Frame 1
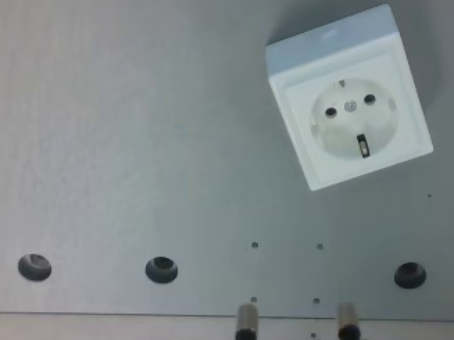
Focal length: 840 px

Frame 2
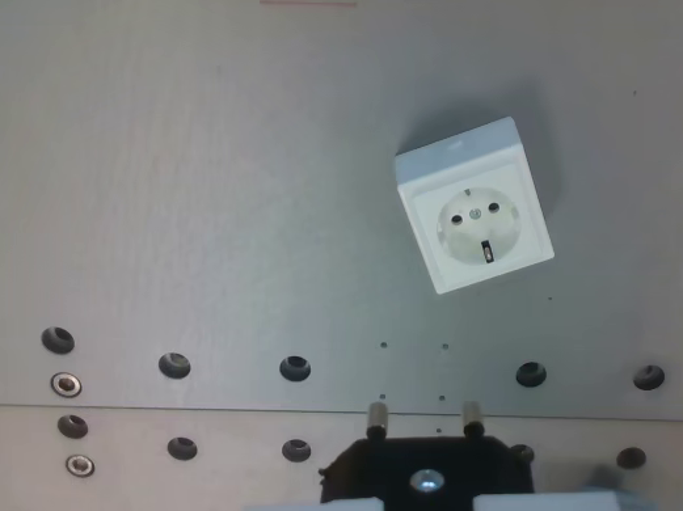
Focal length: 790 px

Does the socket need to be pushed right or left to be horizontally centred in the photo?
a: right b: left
b
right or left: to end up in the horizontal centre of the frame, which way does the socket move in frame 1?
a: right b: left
b
